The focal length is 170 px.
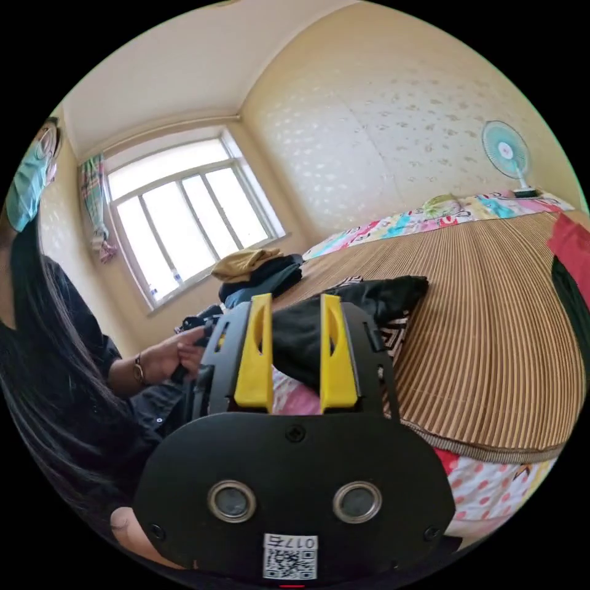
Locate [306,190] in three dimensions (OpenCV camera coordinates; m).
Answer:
(0.178, -1.611, 2.213)

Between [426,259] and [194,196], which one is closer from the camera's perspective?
[426,259]

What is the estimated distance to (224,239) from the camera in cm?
229.0

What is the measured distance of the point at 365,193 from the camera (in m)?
1.683

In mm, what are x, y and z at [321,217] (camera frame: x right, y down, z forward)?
(395, -1226, 2341)

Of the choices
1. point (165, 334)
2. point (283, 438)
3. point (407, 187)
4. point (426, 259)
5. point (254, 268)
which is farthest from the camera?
point (165, 334)

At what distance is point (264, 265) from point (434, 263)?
81.6cm

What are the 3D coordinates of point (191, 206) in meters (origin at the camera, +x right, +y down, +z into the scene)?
(-1.503, -1.379, 2.030)

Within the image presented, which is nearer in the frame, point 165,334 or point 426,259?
point 426,259

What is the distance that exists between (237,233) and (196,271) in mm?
842

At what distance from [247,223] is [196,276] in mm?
1134

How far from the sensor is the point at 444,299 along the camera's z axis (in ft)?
0.966

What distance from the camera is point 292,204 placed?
2.569 m

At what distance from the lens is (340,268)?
87.6 centimetres

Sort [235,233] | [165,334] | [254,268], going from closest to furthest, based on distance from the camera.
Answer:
[254,268], [165,334], [235,233]

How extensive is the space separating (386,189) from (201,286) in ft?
8.115

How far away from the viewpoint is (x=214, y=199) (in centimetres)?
220.5

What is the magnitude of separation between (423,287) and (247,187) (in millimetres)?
2978

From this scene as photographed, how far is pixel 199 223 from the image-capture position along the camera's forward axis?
2.093 m

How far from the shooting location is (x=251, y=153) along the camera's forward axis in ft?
7.245

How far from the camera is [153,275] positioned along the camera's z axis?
1.761m

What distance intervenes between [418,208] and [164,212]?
3.132m
